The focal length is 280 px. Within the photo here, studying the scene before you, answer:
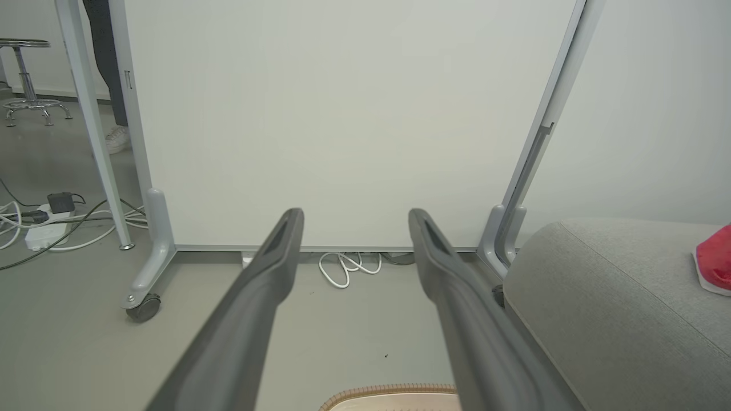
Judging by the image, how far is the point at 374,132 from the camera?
27.08 inches

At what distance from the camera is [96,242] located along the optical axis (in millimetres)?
812

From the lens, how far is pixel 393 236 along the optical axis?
842 mm

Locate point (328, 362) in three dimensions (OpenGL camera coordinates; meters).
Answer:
(-0.077, -0.350, -0.586)

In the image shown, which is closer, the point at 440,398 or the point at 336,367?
the point at 440,398

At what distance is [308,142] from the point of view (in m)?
0.674

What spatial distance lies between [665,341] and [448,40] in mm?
648

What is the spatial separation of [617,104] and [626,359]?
27.37 inches

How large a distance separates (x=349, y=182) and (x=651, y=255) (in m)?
0.616

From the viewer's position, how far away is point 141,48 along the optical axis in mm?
533

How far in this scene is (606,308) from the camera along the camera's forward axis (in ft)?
1.409

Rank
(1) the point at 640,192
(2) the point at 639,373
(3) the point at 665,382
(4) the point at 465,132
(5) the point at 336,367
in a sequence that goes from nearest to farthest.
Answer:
1. (3) the point at 665,382
2. (2) the point at 639,373
3. (5) the point at 336,367
4. (4) the point at 465,132
5. (1) the point at 640,192

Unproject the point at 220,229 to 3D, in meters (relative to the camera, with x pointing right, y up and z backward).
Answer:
(-0.388, -0.086, -0.742)

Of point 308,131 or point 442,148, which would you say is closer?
point 308,131

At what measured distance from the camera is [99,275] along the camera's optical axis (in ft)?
2.298

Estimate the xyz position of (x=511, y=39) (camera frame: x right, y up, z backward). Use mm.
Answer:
(344, 372, -639)

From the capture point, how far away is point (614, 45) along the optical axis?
674 mm

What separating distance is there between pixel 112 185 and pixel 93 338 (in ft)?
1.337

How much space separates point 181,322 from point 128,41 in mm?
602

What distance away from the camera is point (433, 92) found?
66.6cm

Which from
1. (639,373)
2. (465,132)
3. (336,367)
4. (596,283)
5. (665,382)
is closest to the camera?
(665,382)

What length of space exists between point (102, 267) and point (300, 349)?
603 millimetres
